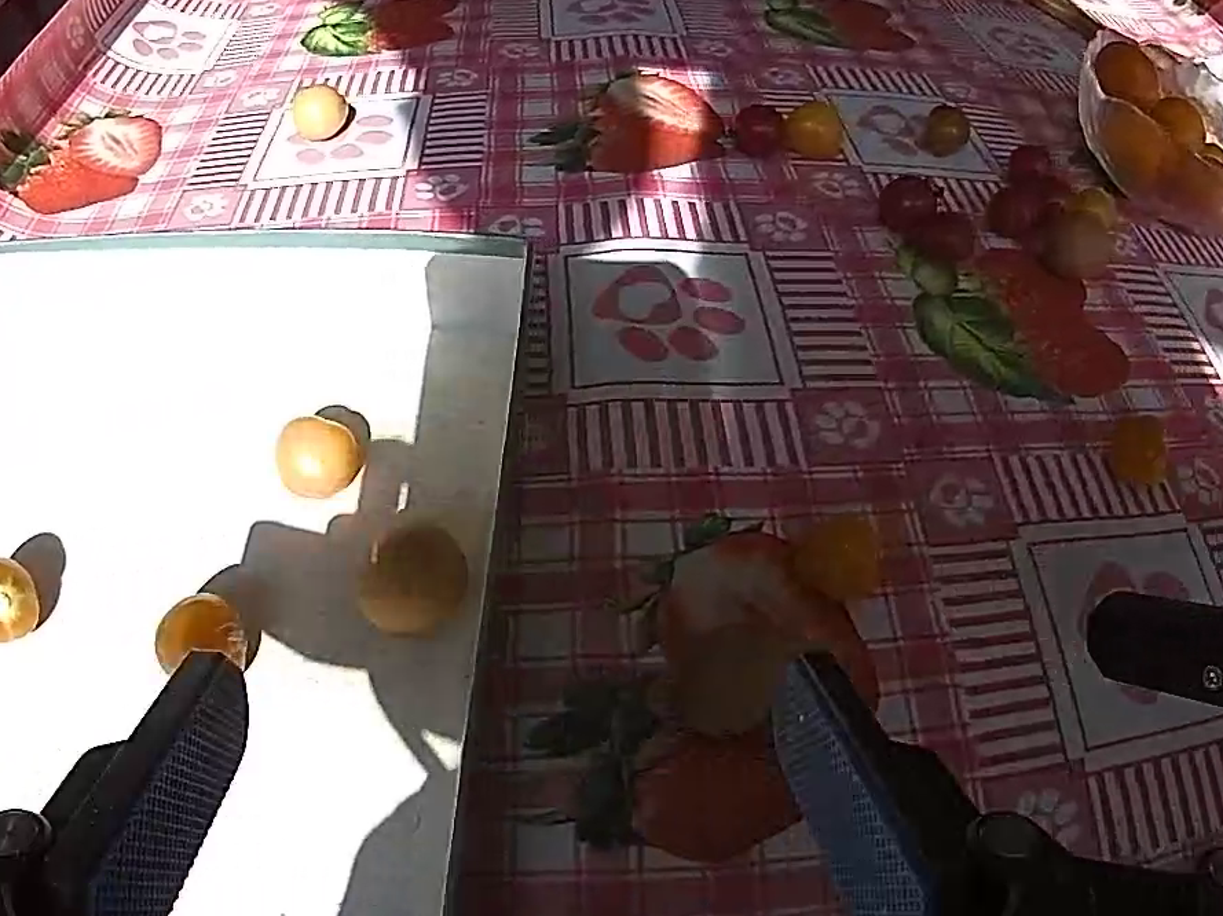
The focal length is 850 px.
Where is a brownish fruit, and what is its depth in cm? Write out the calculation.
Position in the image: (413, 586)
Edges: (381, 630), (446, 533)
Size in the image = sqrt((446 - 381)^2 + (630 - 533)^2) = 117 px
Physical size ≈ 2.7 cm
Distance = focal length * physical size / size in the image = 850 * 2.7 / 117 = 19.6 cm
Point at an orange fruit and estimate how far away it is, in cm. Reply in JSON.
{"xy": [832, 554], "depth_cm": 19.1}
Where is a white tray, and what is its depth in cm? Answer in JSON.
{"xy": [91, 394], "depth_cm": 24.9}
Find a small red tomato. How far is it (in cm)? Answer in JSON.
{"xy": [757, 132], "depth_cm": 30.9}
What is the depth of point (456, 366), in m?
0.249
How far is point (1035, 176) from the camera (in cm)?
28.8
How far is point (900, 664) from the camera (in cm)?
18.6
